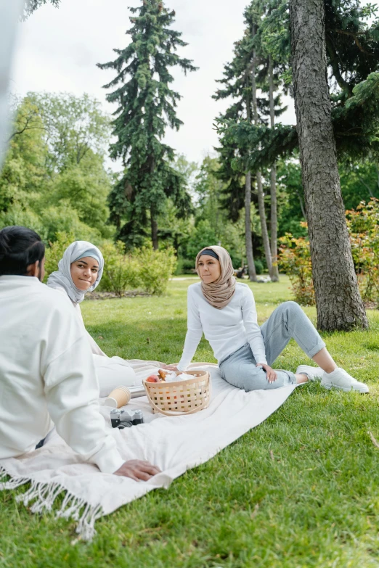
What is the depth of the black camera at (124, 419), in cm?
289.8
